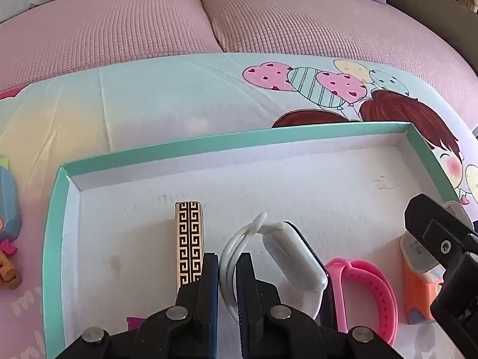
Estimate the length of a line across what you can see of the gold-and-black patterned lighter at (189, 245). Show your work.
Actual size: about 1.5 cm
Edges: (176, 245), (203, 245)
Size in pixels = 203 - 176 = 27 px
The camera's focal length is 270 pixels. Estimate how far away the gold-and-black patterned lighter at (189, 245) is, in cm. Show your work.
Depth = focal length * actual size / size in pixels = 270 * 1.5 / 27 = 15.0 cm
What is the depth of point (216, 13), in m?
0.456
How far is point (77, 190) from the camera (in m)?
0.174
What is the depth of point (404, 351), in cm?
12.4
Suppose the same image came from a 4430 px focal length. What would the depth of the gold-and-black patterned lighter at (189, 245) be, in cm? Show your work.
Depth = focal length * actual size / size in pixels = 4430 * 1.5 / 27 = 246.1 cm
